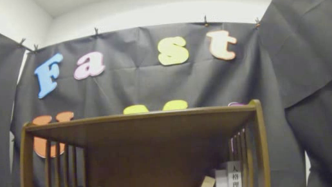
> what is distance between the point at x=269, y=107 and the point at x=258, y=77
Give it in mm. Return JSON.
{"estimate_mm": 234}
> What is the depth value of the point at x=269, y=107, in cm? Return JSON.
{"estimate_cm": 102}
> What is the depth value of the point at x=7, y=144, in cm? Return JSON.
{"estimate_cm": 102}
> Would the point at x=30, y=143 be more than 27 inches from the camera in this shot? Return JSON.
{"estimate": false}
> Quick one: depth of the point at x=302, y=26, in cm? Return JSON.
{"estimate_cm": 84}
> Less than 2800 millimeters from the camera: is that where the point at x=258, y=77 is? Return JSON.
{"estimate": true}
